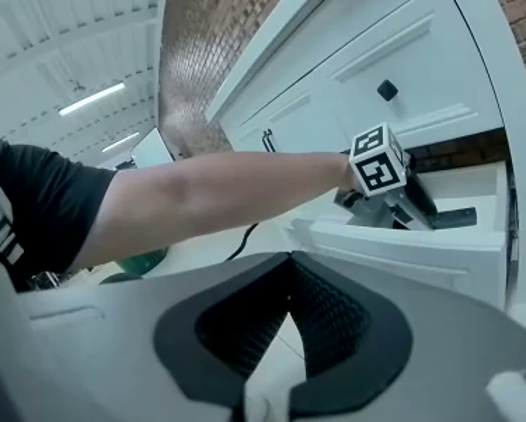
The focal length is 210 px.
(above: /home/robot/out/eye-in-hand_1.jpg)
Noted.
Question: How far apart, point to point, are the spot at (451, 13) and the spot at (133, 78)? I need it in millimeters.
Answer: 4600 millimetres

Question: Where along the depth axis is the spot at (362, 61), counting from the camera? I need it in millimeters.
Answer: 267 millimetres

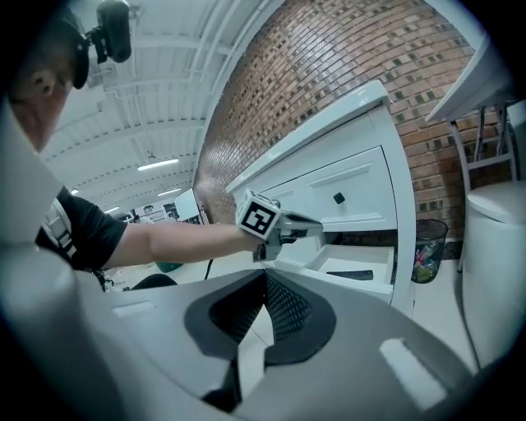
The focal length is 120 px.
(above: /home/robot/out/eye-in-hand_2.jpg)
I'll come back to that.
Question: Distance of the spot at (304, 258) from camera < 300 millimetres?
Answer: no

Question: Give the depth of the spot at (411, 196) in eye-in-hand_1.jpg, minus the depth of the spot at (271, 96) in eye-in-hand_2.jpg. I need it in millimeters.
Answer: -589 millimetres

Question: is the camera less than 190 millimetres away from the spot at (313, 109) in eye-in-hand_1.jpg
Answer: no

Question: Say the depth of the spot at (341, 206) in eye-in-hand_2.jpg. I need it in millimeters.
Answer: 352 millimetres

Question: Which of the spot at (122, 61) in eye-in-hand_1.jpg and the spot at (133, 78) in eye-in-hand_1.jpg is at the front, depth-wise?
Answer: the spot at (122, 61) in eye-in-hand_1.jpg

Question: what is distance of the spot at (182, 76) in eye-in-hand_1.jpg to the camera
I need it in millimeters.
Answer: 2228 millimetres

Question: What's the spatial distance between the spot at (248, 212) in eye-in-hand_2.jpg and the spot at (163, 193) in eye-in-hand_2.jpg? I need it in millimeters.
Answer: 5694 millimetres

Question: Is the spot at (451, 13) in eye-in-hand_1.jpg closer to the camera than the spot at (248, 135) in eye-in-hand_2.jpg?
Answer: yes

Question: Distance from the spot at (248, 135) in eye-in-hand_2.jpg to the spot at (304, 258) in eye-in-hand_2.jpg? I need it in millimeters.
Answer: 1459 millimetres

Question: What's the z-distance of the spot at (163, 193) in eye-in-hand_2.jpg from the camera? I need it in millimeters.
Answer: 4198 millimetres

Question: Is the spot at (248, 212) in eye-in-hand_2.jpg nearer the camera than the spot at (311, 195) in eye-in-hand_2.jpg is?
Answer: yes

